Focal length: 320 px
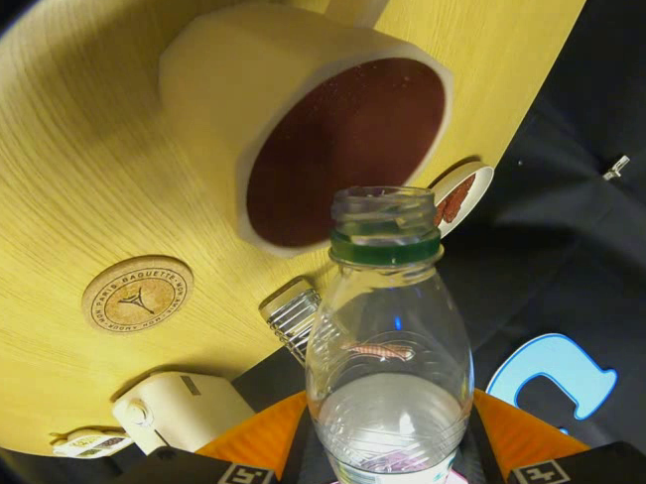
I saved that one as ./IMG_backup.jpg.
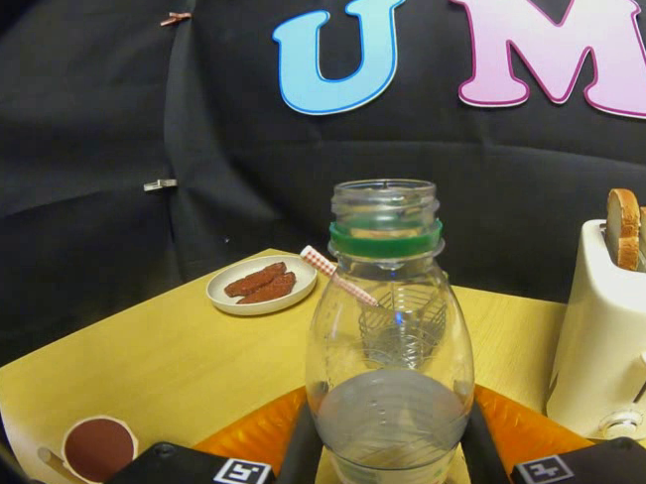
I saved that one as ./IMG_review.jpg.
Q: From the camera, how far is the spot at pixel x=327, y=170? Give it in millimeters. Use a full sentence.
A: The spot at pixel x=327, y=170 lies at roughly 653 millimeters from the camera.
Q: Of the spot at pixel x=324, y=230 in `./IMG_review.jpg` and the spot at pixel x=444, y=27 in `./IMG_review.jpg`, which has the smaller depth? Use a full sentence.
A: Out of the spot at pixel x=324, y=230 in `./IMG_review.jpg` and the spot at pixel x=444, y=27 in `./IMG_review.jpg`, closest to the camera is the spot at pixel x=444, y=27 in `./IMG_review.jpg`.
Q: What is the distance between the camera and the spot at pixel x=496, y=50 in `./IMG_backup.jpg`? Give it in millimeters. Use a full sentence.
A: In camera coordinates, the spot at pixel x=496, y=50 in `./IMG_backup.jpg` has a depth of 269 millimeters.
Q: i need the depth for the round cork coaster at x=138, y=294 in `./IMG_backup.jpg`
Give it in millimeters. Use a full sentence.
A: The depth of the round cork coaster at x=138, y=294 in `./IMG_backup.jpg` is 210 millimeters.
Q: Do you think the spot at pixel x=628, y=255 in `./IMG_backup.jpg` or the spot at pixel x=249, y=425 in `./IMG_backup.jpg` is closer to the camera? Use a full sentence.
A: The spot at pixel x=628, y=255 in `./IMG_backup.jpg` and the spot at pixel x=249, y=425 in `./IMG_backup.jpg` differ in depth, and the closer of them is the spot at pixel x=249, y=425 in `./IMG_backup.jpg`.
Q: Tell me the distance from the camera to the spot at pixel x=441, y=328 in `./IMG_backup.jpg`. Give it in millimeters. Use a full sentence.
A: In camera coordinates, the spot at pixel x=441, y=328 in `./IMG_backup.jpg` has a depth of 88 millimeters.
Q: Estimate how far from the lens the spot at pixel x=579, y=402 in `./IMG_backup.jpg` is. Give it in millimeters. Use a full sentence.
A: Measured from the camera, the spot at pixel x=579, y=402 in `./IMG_backup.jpg` is 459 millimeters away.
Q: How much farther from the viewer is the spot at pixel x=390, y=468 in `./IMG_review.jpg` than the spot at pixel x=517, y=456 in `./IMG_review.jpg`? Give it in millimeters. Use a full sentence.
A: Relative to the camera, the spot at pixel x=390, y=468 in `./IMG_review.jpg` is deeper than the spot at pixel x=517, y=456 in `./IMG_review.jpg` by 23 millimeters.
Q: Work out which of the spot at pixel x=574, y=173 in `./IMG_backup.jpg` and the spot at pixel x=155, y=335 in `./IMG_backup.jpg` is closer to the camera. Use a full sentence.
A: Comparing the spot at pixel x=574, y=173 in `./IMG_backup.jpg` and the spot at pixel x=155, y=335 in `./IMG_backup.jpg`, the smaller distance from the camera belongs to the spot at pixel x=155, y=335 in `./IMG_backup.jpg`.
